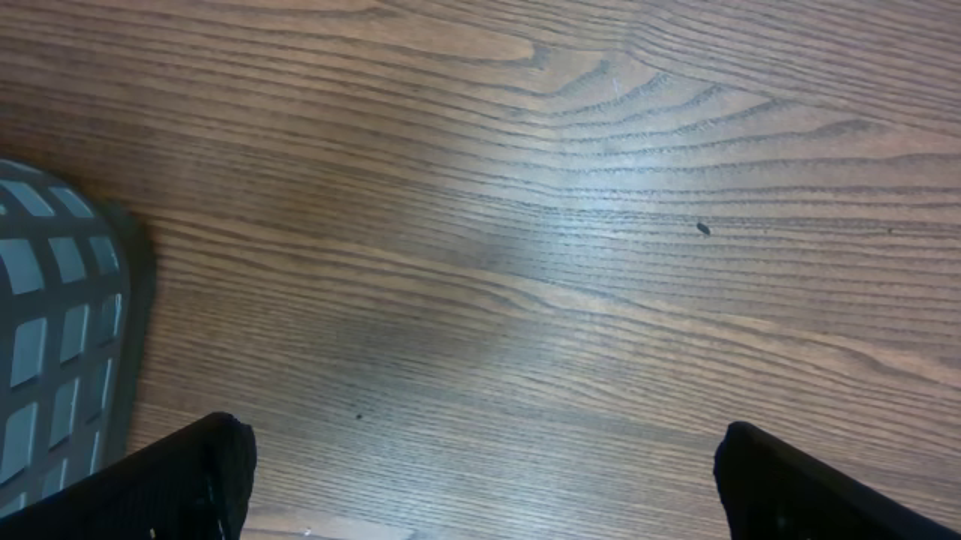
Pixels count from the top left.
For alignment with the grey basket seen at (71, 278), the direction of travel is left.
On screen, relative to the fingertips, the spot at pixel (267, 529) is lower.
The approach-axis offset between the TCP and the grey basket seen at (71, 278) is 4 in.
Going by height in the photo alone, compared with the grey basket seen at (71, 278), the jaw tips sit lower.
